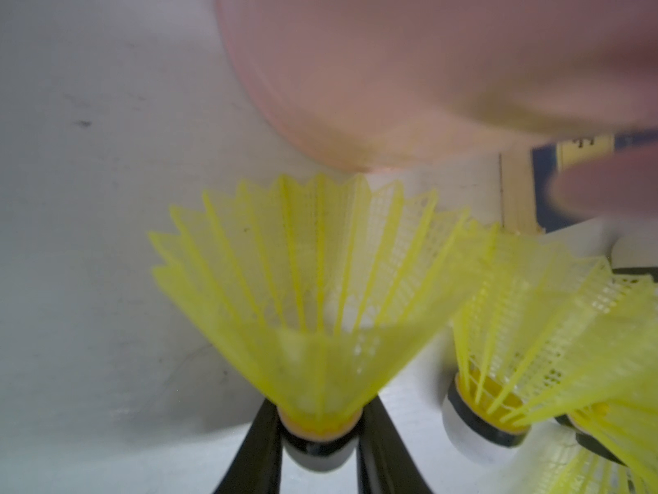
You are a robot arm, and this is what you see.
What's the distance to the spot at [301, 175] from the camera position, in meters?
around 0.08 meters
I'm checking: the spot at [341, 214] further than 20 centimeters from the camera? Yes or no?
no
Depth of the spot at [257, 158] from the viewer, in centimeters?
around 8 centimeters
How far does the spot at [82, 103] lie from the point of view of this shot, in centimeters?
around 6 centimeters
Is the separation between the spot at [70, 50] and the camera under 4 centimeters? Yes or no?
no
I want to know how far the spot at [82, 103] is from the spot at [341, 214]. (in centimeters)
around 7 centimeters
